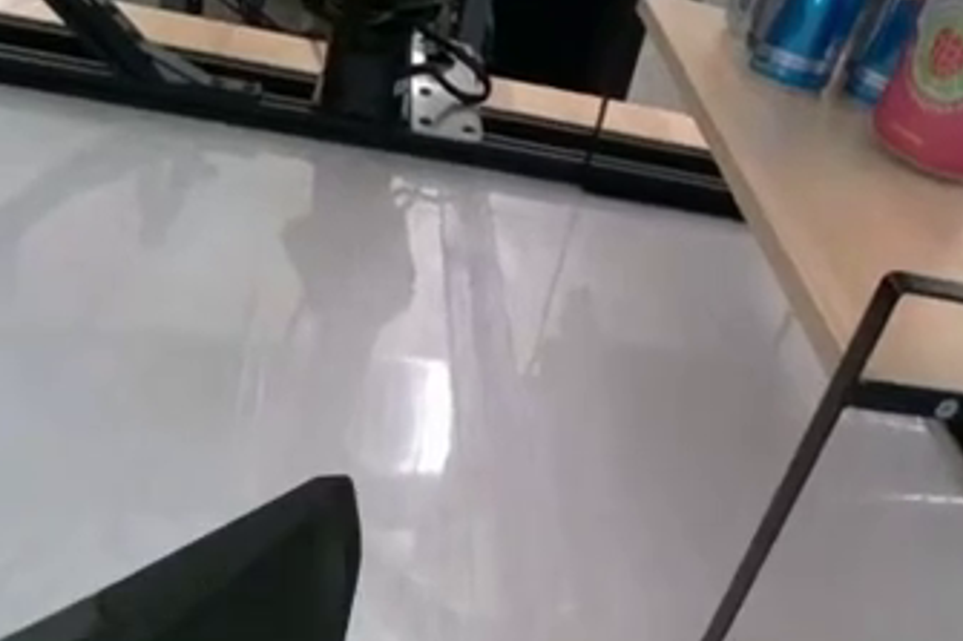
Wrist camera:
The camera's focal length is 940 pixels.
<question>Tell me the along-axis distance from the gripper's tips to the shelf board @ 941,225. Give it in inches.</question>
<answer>Roughly 11.9 inches</answer>
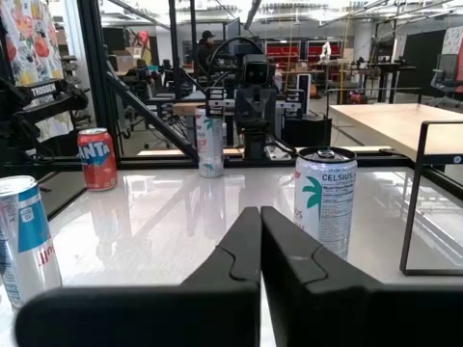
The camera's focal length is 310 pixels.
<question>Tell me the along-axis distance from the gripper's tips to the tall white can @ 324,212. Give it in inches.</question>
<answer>Roughly 6.3 inches</answer>
